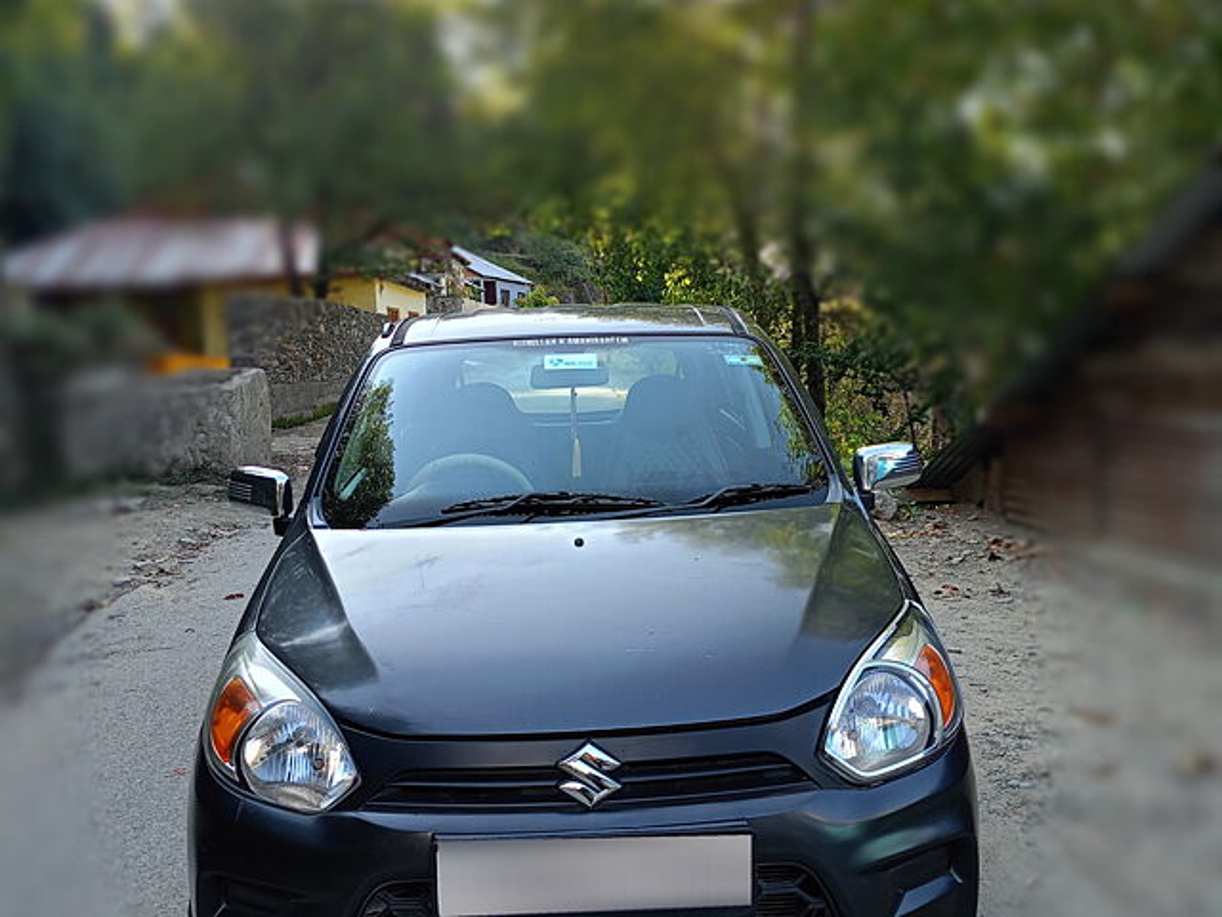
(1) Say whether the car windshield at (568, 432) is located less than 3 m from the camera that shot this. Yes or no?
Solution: No
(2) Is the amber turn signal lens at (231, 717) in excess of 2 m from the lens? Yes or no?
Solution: Yes
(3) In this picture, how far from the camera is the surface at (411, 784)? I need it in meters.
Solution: Around 3.14 m
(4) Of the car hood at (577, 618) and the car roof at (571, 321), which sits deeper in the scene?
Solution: The car roof
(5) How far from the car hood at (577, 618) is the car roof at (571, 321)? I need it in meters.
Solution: Around 1.33 m
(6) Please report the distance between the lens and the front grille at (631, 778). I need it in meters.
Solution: Around 3.10 m
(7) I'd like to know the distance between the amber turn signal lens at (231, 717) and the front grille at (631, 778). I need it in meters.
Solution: Around 0.77 m
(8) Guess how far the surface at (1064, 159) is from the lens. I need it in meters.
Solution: Around 1.70 m
